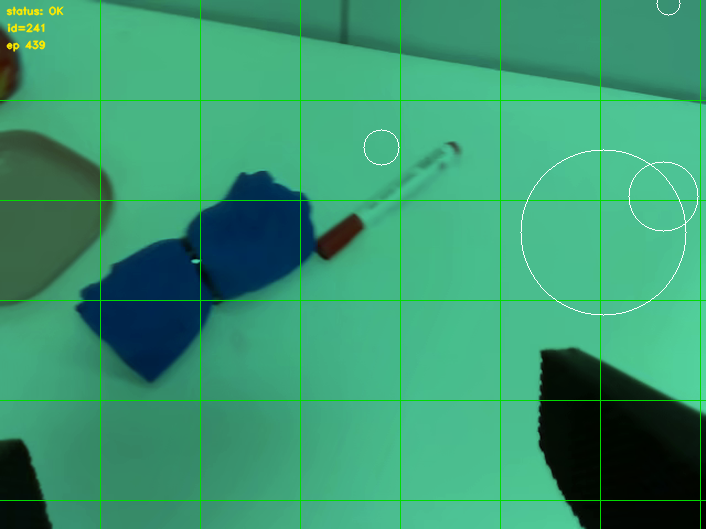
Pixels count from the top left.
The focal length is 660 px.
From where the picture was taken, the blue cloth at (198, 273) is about 38 cm away.
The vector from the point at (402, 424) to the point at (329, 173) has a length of 19 cm.
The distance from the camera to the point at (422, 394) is 38 cm.
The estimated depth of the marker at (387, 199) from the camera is 46 cm.
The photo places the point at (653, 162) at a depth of 49 cm.
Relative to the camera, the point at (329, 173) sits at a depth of 47 cm.
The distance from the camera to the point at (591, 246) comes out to 45 cm.
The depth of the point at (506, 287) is 43 cm.
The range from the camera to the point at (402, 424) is 37 cm.
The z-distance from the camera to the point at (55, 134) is 48 cm.
